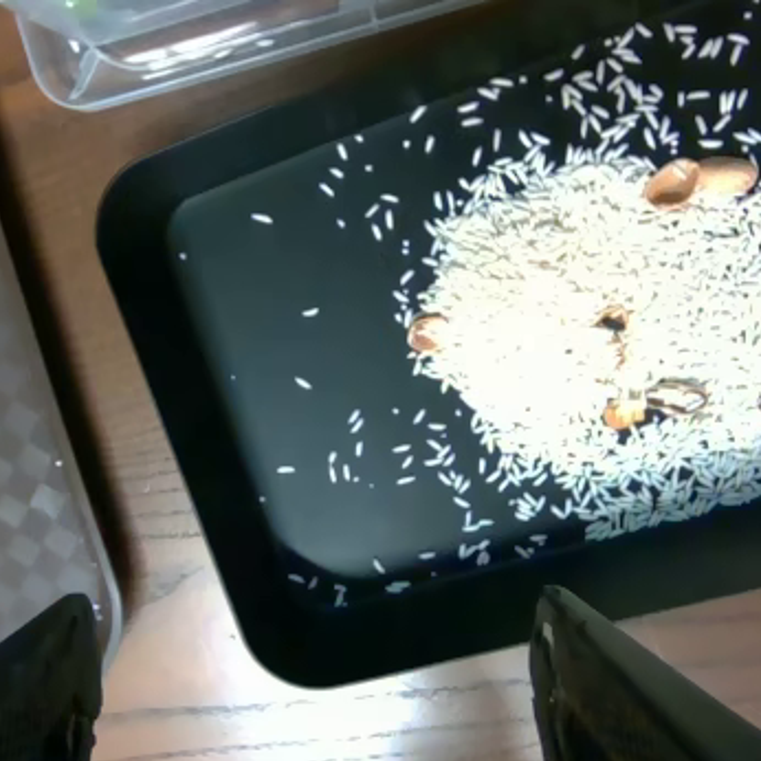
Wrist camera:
1. Find a black tray. Give the pixel, then the depth in inches.
(262,331), 10.4 inches
